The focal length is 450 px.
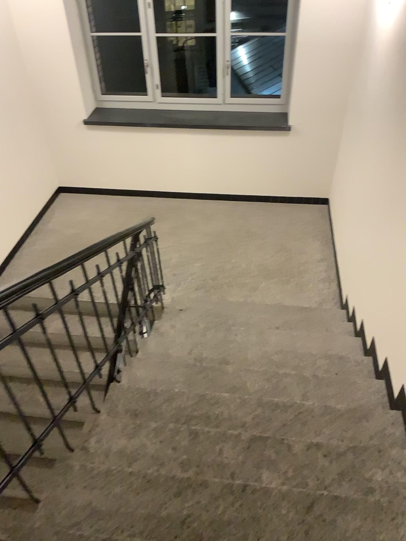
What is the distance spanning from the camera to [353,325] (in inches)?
133

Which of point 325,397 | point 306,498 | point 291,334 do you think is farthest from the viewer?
point 291,334

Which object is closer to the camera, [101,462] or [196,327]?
[101,462]

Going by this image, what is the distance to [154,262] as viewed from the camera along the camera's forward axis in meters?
3.65

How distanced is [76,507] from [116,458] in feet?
0.89

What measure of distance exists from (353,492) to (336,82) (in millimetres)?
4046

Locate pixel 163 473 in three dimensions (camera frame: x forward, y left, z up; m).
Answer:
(1.89, 0.17, -0.88)

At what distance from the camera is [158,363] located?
2.89 m

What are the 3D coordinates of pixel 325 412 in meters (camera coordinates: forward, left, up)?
(2.35, -0.65, -0.77)

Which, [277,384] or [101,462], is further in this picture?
[277,384]

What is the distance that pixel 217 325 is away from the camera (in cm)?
357

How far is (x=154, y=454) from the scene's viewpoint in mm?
2000

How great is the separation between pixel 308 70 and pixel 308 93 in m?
0.25

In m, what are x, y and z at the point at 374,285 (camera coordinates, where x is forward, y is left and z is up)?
(3.13, -1.20, -0.14)

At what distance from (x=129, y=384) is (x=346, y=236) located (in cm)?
216

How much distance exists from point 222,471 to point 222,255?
10.2ft

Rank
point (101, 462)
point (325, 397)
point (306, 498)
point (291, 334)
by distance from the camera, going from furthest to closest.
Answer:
point (291, 334), point (325, 397), point (101, 462), point (306, 498)

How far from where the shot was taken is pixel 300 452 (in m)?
2.04

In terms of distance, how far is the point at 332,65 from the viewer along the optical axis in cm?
450

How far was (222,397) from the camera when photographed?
2.49 m

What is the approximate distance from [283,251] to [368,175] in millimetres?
1603

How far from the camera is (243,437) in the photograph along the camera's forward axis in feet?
7.00

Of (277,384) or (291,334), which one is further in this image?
(291,334)
